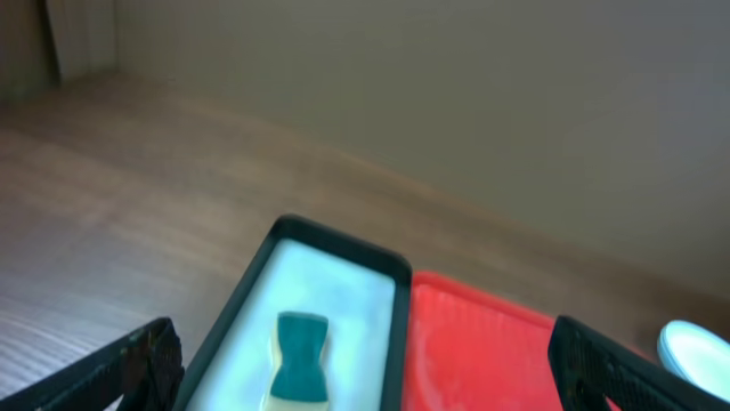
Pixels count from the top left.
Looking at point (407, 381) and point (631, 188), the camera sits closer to point (407, 381).
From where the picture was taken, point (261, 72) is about 67.8 cm away.
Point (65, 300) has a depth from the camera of 34.6 cm.
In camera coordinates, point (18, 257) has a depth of 36.4 cm.
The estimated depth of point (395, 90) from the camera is 65.6 cm.
